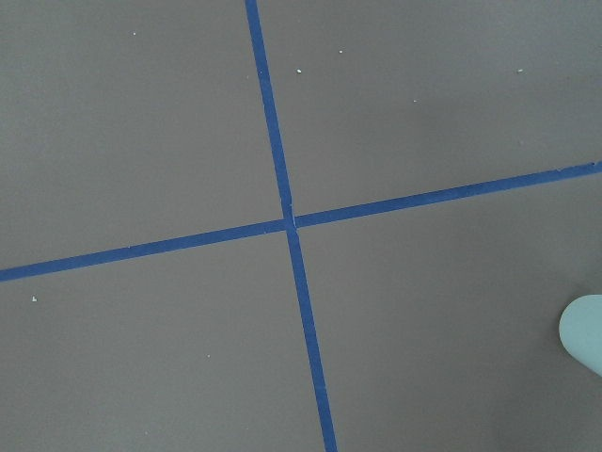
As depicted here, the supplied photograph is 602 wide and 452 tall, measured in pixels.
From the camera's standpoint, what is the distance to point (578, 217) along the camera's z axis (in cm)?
38.1

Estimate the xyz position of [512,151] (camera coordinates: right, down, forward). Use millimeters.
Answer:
(143, -63, 384)

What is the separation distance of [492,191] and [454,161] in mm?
40

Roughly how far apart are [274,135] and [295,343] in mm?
171

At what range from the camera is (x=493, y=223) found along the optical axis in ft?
1.249

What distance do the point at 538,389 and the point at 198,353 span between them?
0.278 meters

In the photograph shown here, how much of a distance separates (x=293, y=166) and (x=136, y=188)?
129mm

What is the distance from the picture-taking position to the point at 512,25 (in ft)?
1.274

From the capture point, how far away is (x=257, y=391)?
37.0cm

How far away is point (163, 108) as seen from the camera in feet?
1.244

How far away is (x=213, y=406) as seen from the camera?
1.210 ft

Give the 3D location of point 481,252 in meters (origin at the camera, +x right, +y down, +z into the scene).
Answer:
(0.115, 0.022, 0.379)

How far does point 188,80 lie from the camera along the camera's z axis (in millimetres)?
381

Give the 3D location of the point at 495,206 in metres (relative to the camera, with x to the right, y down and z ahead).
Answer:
(0.128, -0.016, 0.381)

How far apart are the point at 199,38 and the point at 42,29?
0.131m

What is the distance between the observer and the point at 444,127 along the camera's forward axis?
38.4cm

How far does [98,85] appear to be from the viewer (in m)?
0.379

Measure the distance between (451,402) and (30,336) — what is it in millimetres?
344
